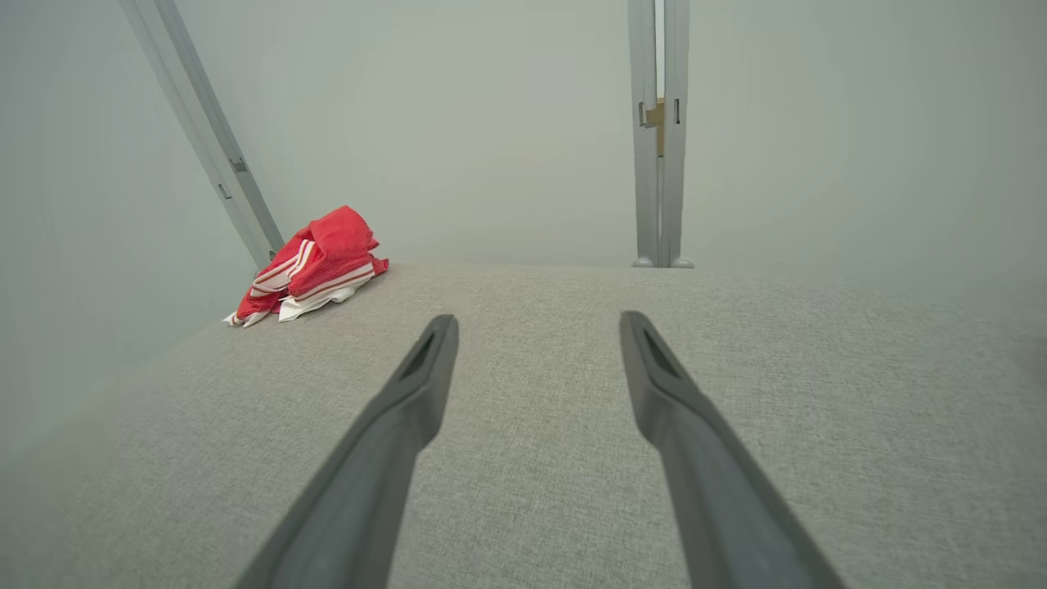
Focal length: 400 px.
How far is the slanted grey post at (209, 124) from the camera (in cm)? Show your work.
True span ≈ 9.8 cm
Edges: (186, 136), (225, 117)
Apparent span = √((225 - 186)² + (136 - 117)²) = 43 px
Depth = focal length × true span / apparent span = 400 × 9.8 / 43 = 91.2 cm
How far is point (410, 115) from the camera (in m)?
0.776
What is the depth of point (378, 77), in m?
0.758
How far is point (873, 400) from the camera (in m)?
0.235
